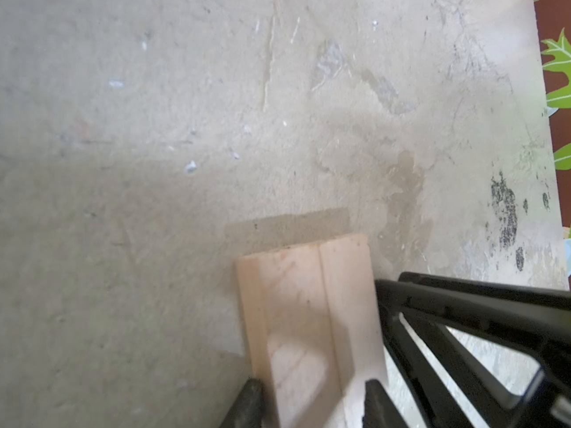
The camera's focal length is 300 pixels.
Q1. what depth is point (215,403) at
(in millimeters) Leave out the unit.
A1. 91

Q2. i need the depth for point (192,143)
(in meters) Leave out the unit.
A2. 0.097

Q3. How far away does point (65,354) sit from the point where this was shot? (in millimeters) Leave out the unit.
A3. 75

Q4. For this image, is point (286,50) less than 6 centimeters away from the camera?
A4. no

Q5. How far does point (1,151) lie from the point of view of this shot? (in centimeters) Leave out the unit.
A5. 7.4

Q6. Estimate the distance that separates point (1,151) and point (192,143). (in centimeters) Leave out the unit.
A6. 4.2

